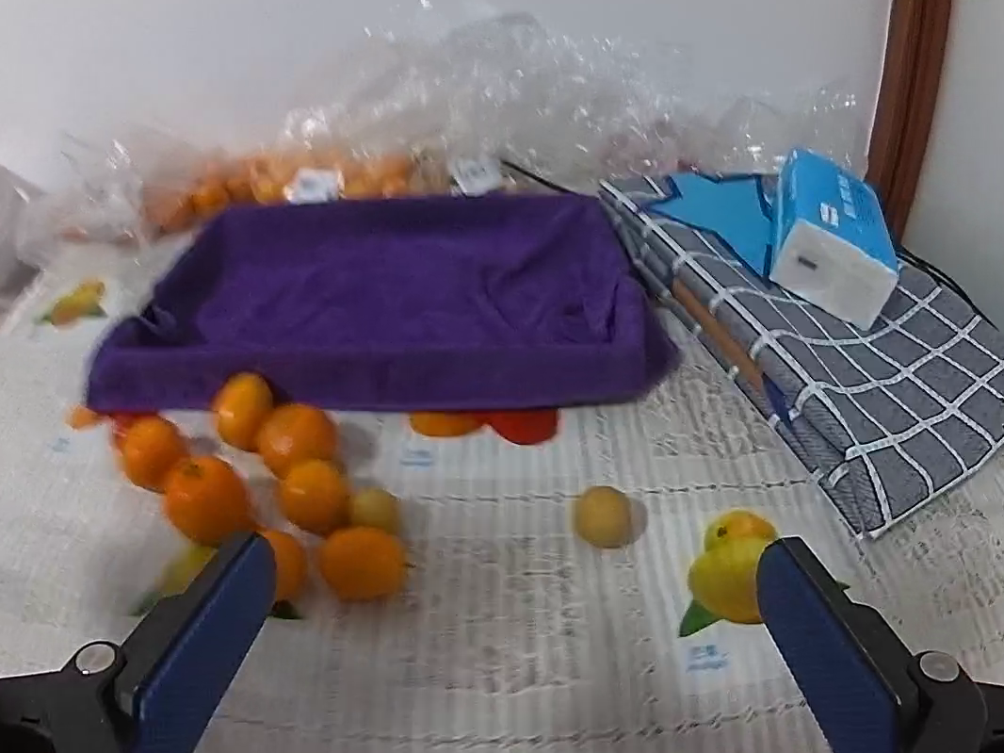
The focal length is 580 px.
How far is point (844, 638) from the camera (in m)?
0.074
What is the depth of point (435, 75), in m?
0.529
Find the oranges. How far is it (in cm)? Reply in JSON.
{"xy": [307, 485], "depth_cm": 24.6}
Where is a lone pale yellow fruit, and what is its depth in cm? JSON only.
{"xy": [603, 515], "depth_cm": 25.2}
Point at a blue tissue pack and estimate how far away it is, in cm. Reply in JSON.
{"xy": [833, 245], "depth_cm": 34.0}
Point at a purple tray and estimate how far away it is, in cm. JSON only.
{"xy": [373, 384], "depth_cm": 31.1}
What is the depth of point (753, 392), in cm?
31.9
